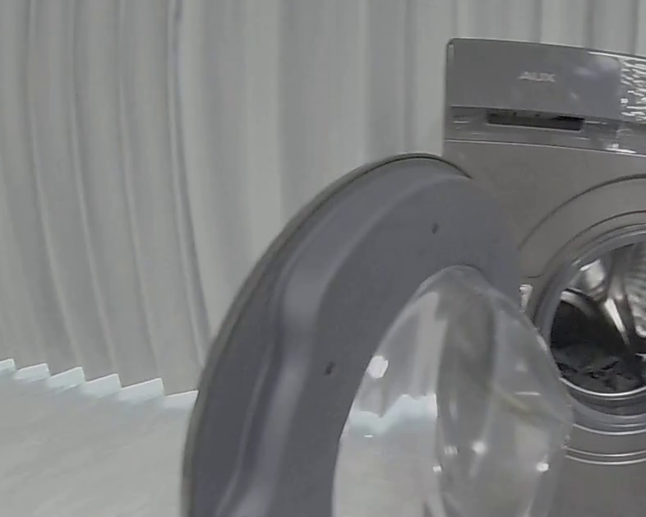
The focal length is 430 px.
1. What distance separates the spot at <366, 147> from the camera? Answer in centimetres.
91.5 centimetres
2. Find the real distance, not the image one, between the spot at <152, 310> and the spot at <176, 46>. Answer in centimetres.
69.1 centimetres
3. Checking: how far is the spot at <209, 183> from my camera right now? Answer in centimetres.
107.3 centimetres
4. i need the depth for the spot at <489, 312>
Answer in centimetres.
32.8 centimetres
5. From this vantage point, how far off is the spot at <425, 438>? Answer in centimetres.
24.2 centimetres
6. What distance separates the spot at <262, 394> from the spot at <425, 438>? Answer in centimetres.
10.4 centimetres
